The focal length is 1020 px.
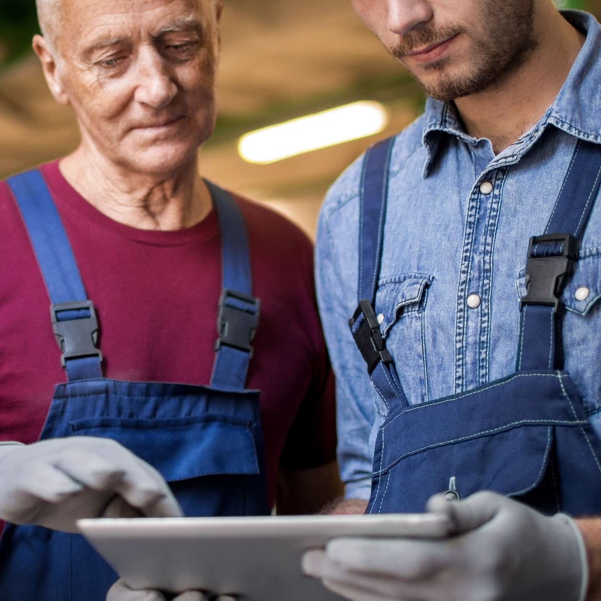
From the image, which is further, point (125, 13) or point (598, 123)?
point (125, 13)

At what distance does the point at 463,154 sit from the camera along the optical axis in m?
1.58

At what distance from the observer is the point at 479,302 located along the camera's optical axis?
4.69 ft

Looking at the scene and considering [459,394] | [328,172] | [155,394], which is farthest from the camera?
[328,172]

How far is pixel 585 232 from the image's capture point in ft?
4.40

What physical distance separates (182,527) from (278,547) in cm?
10

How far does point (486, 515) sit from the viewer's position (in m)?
1.05

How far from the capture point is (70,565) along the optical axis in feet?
5.56

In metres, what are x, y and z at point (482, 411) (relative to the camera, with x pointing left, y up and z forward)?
(-0.24, -0.14, 1.33)

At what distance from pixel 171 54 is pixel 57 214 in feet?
1.18

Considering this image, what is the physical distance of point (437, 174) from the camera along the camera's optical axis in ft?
5.25

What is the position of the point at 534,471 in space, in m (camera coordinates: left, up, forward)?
(-0.29, -0.21, 1.25)

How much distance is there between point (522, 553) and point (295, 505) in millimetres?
1095

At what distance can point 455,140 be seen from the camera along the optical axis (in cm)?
160

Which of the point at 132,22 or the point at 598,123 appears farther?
the point at 132,22

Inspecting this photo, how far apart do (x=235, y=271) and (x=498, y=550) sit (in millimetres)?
1017

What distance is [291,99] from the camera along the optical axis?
32.1ft

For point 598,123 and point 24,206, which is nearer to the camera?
point 598,123

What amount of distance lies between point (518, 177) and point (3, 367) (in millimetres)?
912

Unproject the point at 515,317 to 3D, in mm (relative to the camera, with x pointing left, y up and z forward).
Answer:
(-293, -24, 1386)

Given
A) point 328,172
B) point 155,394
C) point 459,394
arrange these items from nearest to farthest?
point 459,394
point 155,394
point 328,172

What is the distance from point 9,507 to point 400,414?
54 cm

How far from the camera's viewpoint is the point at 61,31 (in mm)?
1912
